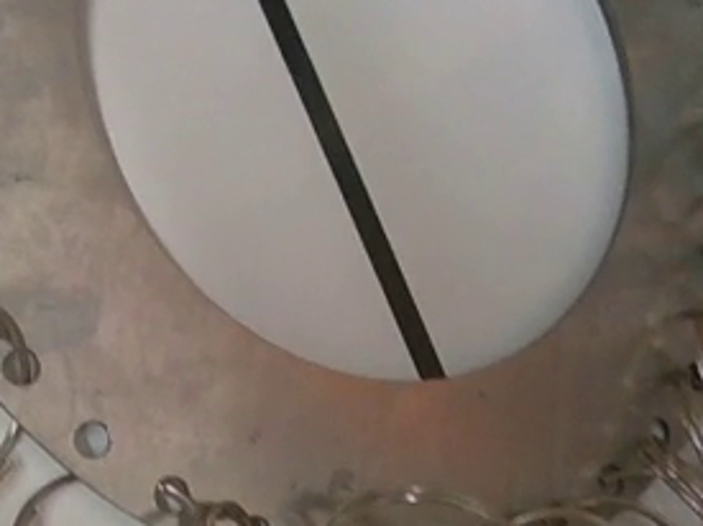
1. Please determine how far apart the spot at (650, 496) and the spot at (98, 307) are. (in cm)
It's about 8.8 cm.
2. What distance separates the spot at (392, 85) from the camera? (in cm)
It's 14.7 cm away.
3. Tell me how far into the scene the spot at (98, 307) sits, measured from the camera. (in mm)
117 mm from the camera.
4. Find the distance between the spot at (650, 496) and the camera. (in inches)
Estimated at 6.1 in.
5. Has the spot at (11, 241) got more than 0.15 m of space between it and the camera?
No.
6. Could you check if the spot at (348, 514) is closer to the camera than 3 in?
No.
